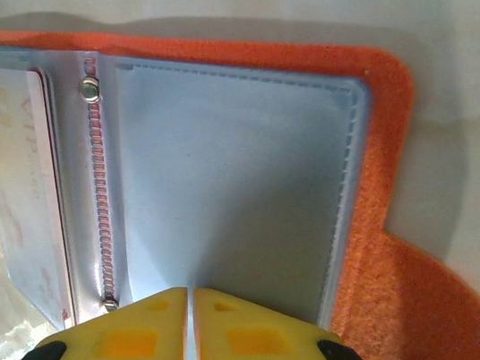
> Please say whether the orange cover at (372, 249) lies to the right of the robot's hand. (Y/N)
Y
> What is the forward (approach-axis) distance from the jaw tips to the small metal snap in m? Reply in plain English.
The small metal snap: 0.024 m.
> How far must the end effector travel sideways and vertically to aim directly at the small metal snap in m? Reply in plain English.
0.028 m to the left and 0.052 m up should do it.
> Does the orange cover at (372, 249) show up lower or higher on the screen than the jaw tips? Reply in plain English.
The orange cover at (372, 249) is higher in the shot.
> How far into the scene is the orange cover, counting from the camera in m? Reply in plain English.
0.063 m, roughly.
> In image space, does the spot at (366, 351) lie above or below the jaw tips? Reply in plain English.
The spot at (366, 351) appears below the jaw tips in the image.
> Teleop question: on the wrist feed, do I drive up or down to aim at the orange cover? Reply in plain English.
Up, toward the orange cover.
